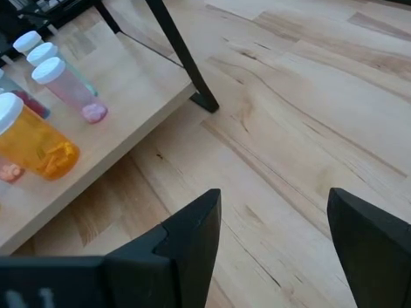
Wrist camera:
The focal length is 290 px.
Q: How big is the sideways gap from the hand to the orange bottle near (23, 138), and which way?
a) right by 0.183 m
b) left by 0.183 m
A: b
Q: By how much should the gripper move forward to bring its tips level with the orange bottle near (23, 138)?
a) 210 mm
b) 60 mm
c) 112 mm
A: c
